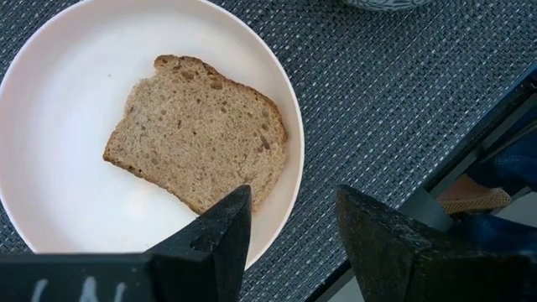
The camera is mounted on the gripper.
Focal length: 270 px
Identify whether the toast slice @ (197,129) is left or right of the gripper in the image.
For the toast slice @ (197,129), it's left.
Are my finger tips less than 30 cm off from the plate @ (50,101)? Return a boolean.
true
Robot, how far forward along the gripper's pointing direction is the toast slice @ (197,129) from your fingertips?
Close to 2.9 in.
